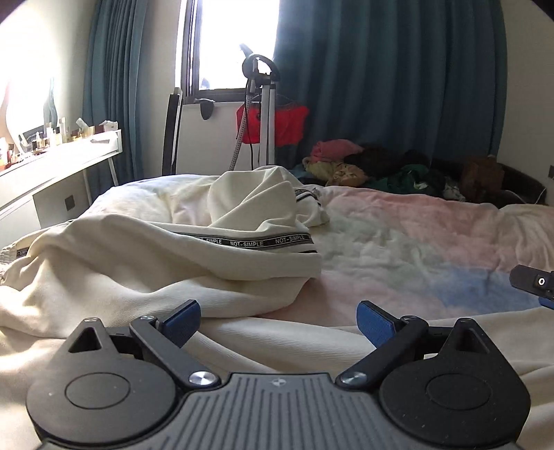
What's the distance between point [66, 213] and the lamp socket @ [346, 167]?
No lamp socket in view, so I can't say.
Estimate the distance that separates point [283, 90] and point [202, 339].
150.0 cm
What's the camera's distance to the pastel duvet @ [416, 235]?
44.7 cm
